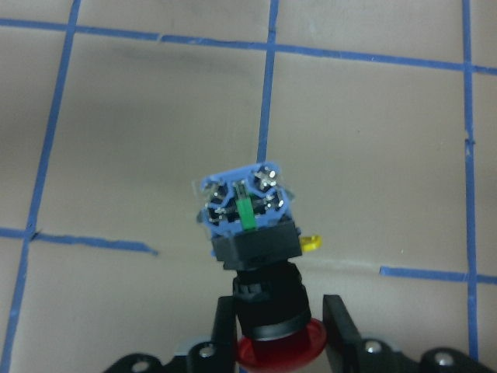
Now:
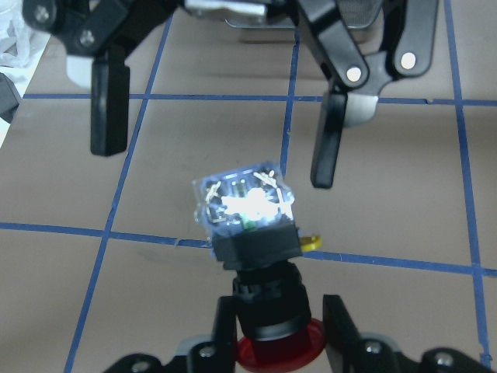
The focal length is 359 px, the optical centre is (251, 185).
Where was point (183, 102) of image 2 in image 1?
out of view
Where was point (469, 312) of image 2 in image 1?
[458, 120]
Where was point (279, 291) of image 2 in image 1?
moved
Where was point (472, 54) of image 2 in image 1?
out of view
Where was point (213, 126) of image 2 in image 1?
out of view
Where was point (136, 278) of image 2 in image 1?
[113, 91]
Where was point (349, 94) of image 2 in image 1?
moved
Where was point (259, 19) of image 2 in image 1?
moved
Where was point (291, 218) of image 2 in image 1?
moved
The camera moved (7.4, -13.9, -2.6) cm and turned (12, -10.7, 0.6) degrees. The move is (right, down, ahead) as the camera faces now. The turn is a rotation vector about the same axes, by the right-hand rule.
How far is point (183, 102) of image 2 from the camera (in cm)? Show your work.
In image 1: out of view, so can't triangulate
Depth by eye ≈ 58.2 cm
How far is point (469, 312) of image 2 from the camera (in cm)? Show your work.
In image 1: (458, 120)
Lens distortion: small
Corrected for the turn = (458, 120) rotated by (-12, 10.7, -0.6) degrees = (554, 190)
Shift in y = 190 − 312 = -122 px
Pixels from centre = 190 − 185 = 5 px
Depth = (focal length × move down − pixels from centre × move ahead) / shift = (359 × (-13.9) − 5 × (-2.6)) / (-122) = (-4990.1 − (-13)) / (-122) = -4977.1 / (-122) = 40.8 cm
